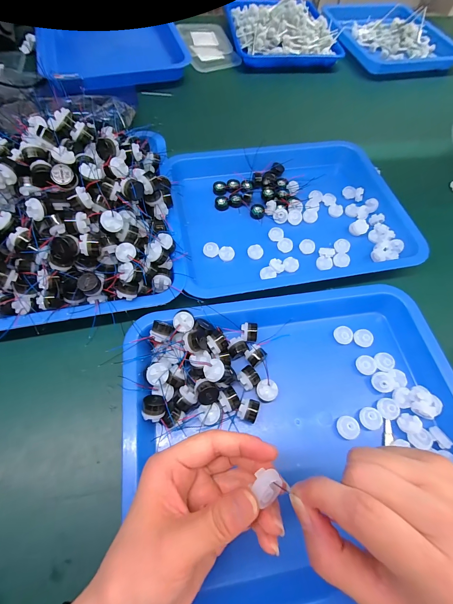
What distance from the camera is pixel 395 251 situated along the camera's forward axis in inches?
15.02

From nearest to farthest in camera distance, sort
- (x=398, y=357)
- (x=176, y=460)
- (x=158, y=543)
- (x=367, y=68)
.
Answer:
(x=158, y=543), (x=176, y=460), (x=398, y=357), (x=367, y=68)

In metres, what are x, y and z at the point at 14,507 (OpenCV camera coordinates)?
(-0.190, 0.184, 0.251)

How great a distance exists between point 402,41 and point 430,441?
35.10 inches

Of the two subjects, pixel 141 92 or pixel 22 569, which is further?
pixel 141 92

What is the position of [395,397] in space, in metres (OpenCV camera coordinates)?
(0.174, 0.098, 0.290)

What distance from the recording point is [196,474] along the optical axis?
0.190m

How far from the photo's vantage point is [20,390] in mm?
297

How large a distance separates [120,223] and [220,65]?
1.924ft

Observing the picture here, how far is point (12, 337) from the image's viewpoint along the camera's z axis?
28.2 cm

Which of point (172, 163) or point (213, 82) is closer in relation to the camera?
point (172, 163)

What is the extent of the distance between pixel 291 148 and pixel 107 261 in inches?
13.29

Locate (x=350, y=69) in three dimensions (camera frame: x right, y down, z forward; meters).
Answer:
(0.292, -0.549, 0.662)

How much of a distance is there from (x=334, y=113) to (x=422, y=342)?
71.3 centimetres

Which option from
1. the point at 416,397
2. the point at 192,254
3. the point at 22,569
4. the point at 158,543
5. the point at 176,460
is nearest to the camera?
the point at 158,543

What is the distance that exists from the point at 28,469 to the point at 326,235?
1.450ft

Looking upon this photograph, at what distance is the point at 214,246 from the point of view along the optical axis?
37.8 centimetres

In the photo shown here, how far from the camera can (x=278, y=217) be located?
0.405 meters

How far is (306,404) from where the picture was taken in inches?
11.64

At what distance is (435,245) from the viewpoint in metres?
0.476

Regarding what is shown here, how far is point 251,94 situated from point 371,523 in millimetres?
852

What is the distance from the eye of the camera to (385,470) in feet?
0.466
